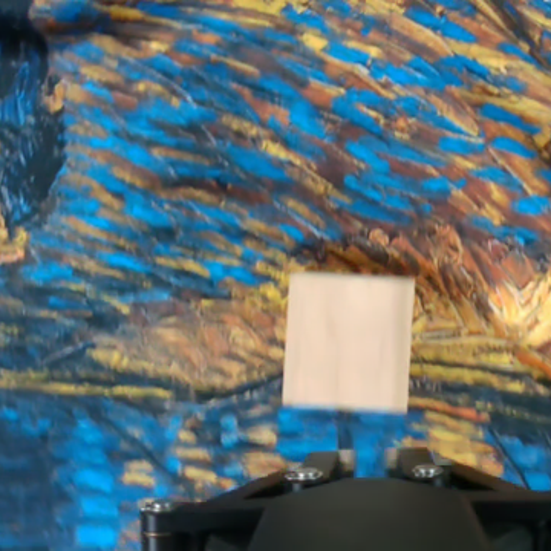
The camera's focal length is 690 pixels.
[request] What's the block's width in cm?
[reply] 5.7
